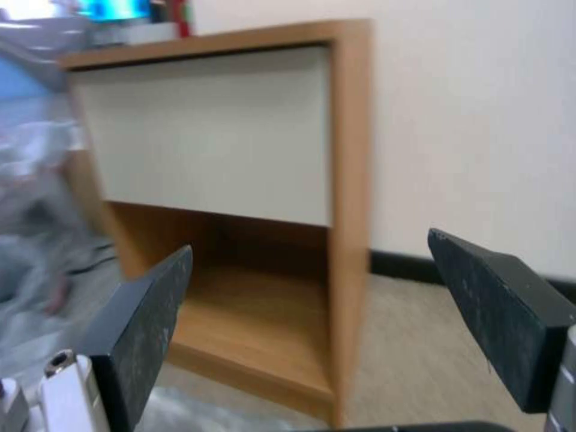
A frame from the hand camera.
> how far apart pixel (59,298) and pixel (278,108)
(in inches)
Roughly 27.5 inches.
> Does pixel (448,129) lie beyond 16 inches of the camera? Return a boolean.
True
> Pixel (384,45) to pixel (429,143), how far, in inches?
The distance is about 7.2 inches.
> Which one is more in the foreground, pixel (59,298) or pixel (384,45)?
Pixel (384,45) is the nearer one.
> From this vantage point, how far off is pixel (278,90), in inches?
Roughly 12.6 inches.
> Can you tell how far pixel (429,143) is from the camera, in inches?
Close to 24.7 inches.
